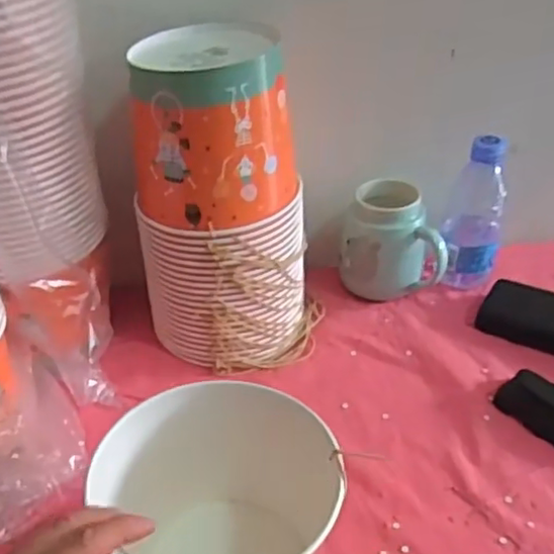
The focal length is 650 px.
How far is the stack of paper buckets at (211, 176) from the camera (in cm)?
61.8
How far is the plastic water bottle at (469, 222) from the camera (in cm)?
69.3
